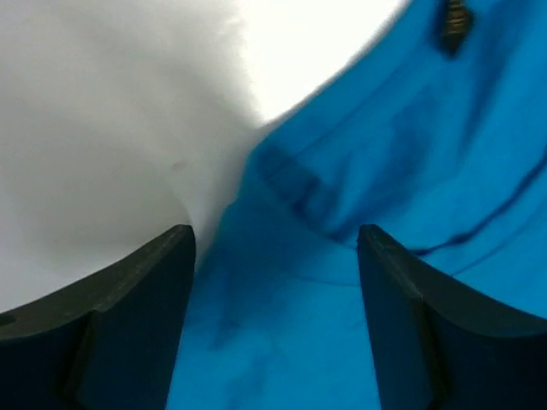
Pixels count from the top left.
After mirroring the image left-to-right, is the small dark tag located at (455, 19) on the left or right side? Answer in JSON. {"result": "left"}
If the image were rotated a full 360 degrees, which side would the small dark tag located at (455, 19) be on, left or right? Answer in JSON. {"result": "right"}
